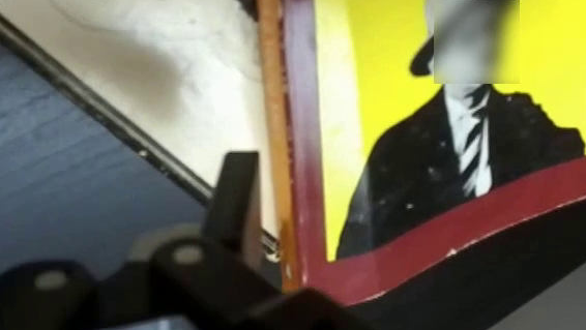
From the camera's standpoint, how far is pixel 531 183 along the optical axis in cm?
23.1

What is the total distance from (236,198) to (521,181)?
4.78 inches

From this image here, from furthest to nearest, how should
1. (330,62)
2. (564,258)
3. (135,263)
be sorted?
(564,258) > (330,62) > (135,263)

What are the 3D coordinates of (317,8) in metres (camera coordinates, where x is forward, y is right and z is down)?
(0.166, 0.005, -0.035)

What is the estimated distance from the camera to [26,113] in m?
0.17

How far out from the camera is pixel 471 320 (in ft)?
0.98

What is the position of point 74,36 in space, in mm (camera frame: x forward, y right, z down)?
(151, -43, -26)

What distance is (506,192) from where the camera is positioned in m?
0.23

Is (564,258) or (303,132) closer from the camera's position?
(303,132)

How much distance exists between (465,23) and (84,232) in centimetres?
10.9

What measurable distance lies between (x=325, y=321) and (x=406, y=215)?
12.1cm

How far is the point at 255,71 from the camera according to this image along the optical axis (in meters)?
0.18

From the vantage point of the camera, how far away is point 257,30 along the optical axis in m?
0.17

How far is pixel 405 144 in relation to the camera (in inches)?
7.79

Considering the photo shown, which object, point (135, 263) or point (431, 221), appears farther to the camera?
point (431, 221)

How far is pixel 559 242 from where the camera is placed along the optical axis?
0.30m

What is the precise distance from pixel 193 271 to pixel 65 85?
6.2 cm

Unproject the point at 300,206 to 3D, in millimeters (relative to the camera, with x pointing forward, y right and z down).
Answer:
(192, 2, 10)

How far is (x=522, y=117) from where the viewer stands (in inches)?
8.43

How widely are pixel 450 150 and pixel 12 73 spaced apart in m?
0.11

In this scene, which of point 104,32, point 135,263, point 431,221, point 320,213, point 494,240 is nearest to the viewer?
point 135,263

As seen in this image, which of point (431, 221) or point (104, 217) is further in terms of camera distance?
point (431, 221)
